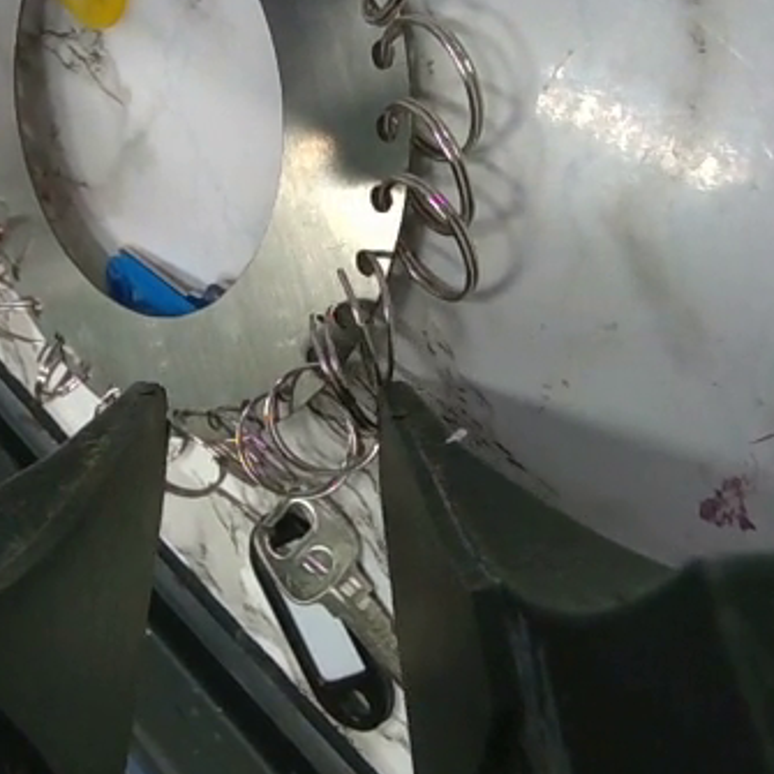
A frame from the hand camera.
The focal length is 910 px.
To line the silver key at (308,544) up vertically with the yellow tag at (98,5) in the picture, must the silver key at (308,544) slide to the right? no
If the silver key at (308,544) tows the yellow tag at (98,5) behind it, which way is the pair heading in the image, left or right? right
